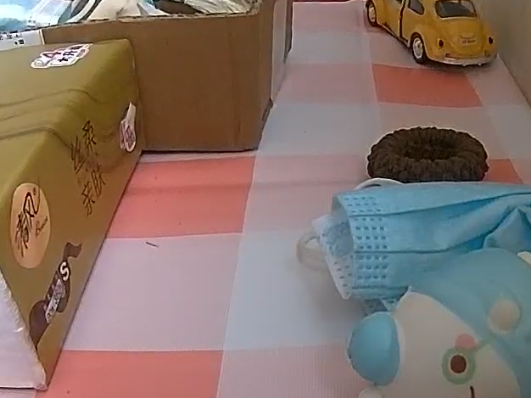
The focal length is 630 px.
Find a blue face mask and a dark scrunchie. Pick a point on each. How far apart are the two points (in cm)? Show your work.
Blue face mask: pixel (440, 229), depth ≈ 17.8 cm
Dark scrunchie: pixel (427, 154), depth ≈ 24.5 cm
Offset in the image plane ≈ 3.7 cm
Depth offset = 24.5 − 17.8 = 6.7 cm
Total distance = √(offset in the image plane² + depth offset²) = √(3.7² + 6.7²) = 7.7 cm
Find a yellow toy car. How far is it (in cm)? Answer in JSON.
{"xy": [432, 21], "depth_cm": 34.5}
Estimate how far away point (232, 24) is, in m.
0.23
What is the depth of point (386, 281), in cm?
17.3
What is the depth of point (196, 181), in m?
0.25
